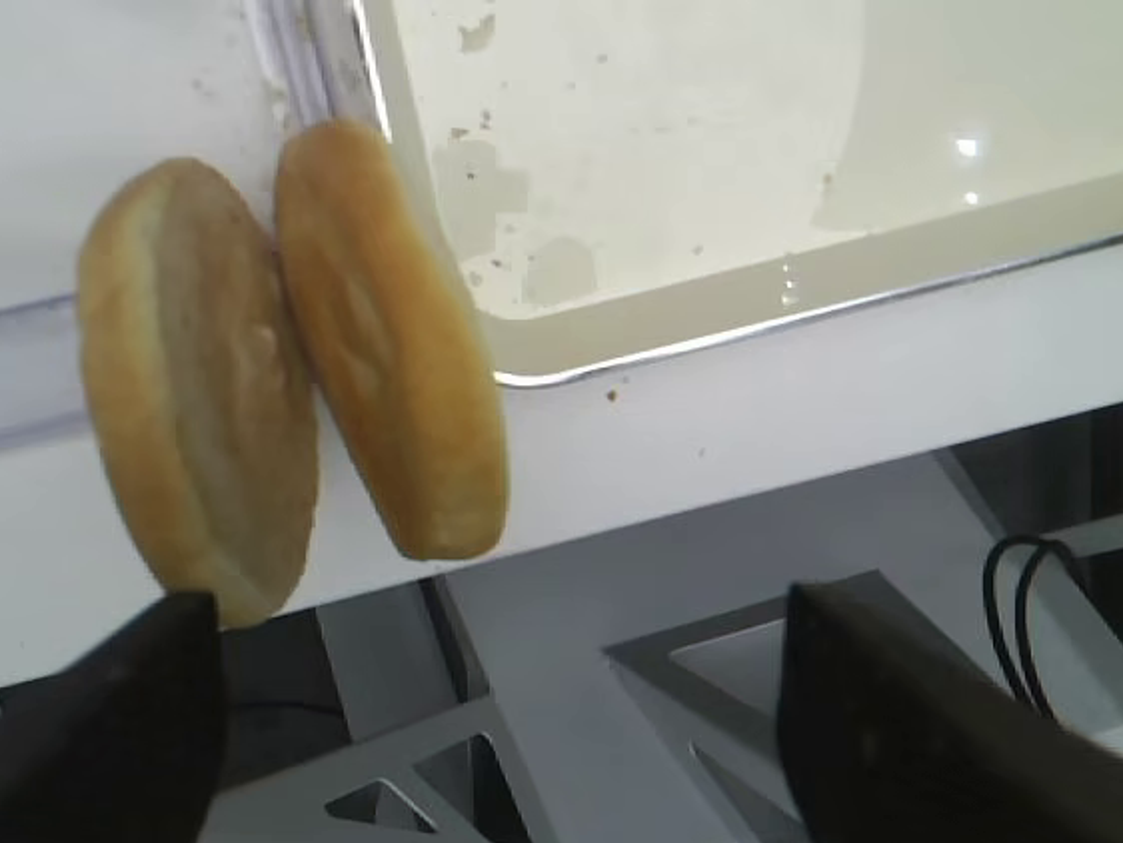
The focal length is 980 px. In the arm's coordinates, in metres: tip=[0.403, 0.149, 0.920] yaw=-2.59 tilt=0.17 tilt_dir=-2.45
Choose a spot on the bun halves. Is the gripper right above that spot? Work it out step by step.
Bun halves: at (286, 368)
Where the gripper would land: (448, 491)
Offset right in the image ≈ -0.029 m
Offset up in the image ≈ 0.007 m
Image right, in the arm's axes = (cos(yaw), sin(yaw)) = (cos(-2.59), sin(-2.59)) = (-0.852, -0.524)
Image up, in the arm's axes = (-sin(yaw), cos(yaw)) = (0.524, -0.852)
Move = offset right × image right + offset up × image up = -0.029 × (-0.852, -0.524) + 0.007 × (0.524, -0.852) = (0.028, 0.009) m
Target = tip + move = (0.403, 0.149) + (0.028, 0.009) = (0.431, 0.158) m
Length of the move = √(0.028² + 0.009²) = 0.029 m
Lined up (within 0.02 m)? 0.029 ≥ 0.02, so no
